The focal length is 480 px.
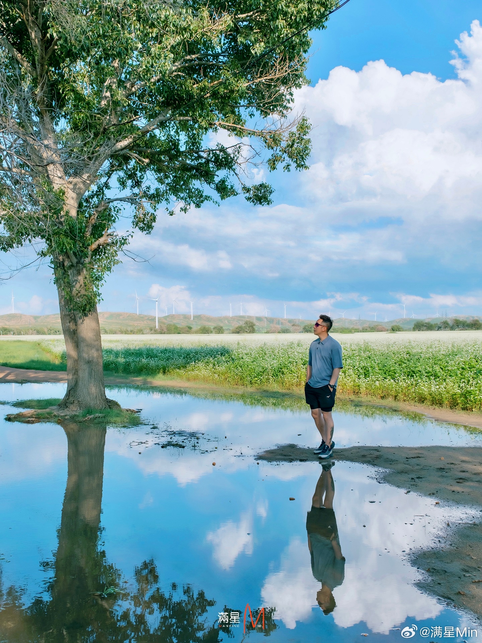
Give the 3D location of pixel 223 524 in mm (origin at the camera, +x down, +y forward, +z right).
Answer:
(2148, 5105, -189)

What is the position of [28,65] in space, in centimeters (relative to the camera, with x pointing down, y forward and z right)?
(-613, 1157, -508)

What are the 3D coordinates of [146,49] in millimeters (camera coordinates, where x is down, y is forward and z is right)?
(-6207, 11031, -2150)

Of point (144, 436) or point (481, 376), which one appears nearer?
point (144, 436)

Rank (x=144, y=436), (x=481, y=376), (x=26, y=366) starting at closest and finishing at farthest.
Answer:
(x=144, y=436)
(x=481, y=376)
(x=26, y=366)

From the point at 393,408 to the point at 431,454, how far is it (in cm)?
589

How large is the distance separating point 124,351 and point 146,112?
2171 cm

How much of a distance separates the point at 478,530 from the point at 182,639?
341 centimetres

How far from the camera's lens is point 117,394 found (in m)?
18.2

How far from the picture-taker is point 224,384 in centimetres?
2050

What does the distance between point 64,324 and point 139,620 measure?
10.9 m

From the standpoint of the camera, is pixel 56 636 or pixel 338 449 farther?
pixel 338 449

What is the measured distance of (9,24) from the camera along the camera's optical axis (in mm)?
11992

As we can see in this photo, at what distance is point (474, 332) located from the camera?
5784 centimetres

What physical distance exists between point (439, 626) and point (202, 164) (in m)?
13.8

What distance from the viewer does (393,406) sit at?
1453 cm

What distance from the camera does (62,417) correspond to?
12.2 m

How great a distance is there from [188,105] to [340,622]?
12069 mm

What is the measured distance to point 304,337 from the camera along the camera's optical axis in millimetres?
51938

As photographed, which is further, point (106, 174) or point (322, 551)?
point (106, 174)

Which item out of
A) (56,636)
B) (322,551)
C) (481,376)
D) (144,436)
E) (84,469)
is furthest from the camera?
(481,376)

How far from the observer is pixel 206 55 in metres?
12.7

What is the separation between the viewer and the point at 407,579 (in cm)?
398
